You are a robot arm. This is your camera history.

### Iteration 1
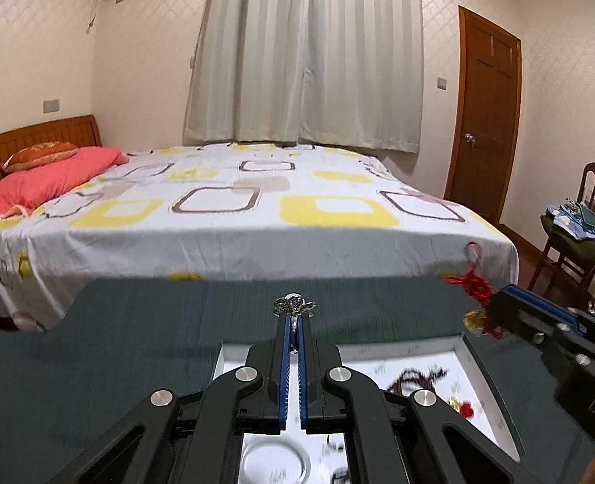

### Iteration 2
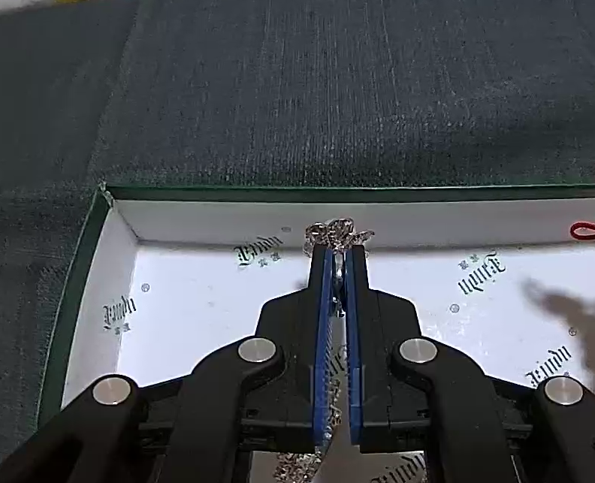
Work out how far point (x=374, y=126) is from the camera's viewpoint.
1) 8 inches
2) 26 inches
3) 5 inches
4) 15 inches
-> 1
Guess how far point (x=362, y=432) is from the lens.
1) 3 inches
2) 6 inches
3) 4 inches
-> 1
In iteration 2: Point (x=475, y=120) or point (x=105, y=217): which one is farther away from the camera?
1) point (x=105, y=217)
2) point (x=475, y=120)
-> 2
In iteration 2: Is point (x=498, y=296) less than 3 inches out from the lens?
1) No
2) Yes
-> 1
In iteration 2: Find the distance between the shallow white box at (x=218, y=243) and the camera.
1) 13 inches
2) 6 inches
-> 2
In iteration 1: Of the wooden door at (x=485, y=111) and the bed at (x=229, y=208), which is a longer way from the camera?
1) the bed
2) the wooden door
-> 2
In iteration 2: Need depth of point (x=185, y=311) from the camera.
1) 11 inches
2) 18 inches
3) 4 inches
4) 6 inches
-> 4
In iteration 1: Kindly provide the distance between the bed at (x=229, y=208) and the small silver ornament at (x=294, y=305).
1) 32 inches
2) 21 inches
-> 2
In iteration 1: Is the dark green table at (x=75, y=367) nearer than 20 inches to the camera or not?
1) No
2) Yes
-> 2
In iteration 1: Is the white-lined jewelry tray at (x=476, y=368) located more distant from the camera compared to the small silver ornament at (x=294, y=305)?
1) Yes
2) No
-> 1
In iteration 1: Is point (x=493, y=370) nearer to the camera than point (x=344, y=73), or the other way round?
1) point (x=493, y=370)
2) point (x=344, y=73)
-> 1
